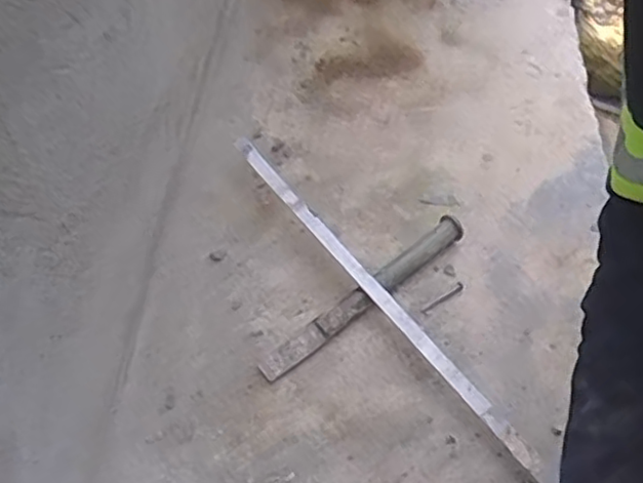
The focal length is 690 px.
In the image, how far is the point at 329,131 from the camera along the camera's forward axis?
0.801 meters

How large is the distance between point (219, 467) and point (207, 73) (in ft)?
1.459

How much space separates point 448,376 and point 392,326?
0.248ft

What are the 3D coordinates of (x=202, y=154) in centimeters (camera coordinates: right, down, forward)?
(-12.3, -8.9, 73.7)

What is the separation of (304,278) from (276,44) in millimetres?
361

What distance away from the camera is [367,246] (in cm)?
69.0

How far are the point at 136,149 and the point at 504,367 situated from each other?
0.372 m

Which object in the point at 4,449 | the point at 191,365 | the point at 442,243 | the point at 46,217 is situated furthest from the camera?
the point at 442,243

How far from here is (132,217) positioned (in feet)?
1.955

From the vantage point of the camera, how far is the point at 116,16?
551 millimetres

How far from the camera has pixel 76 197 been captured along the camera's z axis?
1.561 feet

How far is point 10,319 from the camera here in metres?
0.399

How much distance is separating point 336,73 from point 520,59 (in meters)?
0.237

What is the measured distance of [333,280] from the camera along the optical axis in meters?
0.665

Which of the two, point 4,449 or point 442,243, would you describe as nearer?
point 4,449

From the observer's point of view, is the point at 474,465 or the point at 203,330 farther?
the point at 203,330

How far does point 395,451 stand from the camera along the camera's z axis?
55.1 centimetres

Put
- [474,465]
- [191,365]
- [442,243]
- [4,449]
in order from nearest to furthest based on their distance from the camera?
[4,449] < [474,465] < [191,365] < [442,243]

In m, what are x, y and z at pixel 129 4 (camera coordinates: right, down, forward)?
(-0.152, -0.187, 0.577)

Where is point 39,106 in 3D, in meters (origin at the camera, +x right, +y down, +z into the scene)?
(-0.167, -0.079, 0.429)

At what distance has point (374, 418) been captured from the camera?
57.4 cm

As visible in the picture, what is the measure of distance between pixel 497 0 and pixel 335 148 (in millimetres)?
369

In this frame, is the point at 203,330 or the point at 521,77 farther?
the point at 521,77
